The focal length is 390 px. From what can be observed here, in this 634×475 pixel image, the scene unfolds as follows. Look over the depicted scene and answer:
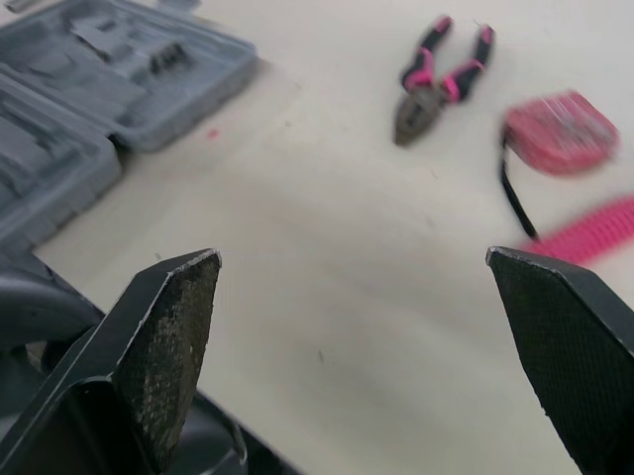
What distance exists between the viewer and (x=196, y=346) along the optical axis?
8.2 centimetres

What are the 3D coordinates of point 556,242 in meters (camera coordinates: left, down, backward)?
(-0.121, 0.003, -0.193)

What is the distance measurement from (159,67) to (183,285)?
262 millimetres

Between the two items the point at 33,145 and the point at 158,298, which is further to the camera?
the point at 33,145

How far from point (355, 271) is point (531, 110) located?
0.159 metres

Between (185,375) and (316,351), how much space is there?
0.325 feet

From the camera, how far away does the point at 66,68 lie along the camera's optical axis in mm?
286

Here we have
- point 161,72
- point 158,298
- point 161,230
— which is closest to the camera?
point 158,298

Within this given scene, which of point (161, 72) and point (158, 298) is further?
point (161, 72)

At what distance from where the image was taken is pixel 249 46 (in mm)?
282

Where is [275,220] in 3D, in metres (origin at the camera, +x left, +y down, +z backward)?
(0.023, -0.009, -0.216)

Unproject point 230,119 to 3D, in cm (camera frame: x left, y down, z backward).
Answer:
(6.0, -8.2, -26.8)

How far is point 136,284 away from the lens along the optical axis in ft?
0.229

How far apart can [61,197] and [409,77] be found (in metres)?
0.226

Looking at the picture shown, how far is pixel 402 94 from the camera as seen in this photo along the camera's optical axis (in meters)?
0.280

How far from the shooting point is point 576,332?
0.219 feet

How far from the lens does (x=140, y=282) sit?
0.070 meters

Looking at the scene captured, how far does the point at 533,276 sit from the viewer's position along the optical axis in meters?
0.080

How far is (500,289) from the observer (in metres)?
0.094

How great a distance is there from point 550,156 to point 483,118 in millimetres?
55

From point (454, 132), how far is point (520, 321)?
199 millimetres

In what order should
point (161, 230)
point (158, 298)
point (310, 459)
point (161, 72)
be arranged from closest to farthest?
point (158, 298)
point (310, 459)
point (161, 230)
point (161, 72)
